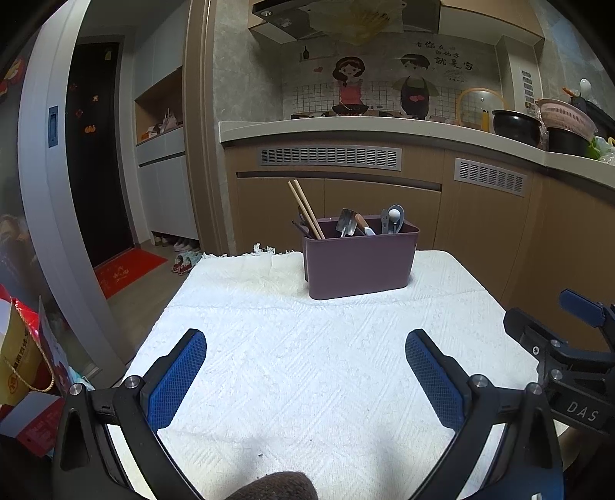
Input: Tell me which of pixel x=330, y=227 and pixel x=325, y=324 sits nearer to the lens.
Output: pixel x=325, y=324
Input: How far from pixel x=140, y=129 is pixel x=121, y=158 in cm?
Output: 32 centimetres
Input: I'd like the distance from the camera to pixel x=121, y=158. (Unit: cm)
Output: 149 centimetres
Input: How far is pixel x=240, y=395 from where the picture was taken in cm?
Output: 22 centimetres
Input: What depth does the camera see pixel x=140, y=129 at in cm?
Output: 150 centimetres
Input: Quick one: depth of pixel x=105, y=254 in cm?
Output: 164 centimetres
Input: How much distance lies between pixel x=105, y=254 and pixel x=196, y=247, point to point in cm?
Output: 103 centimetres
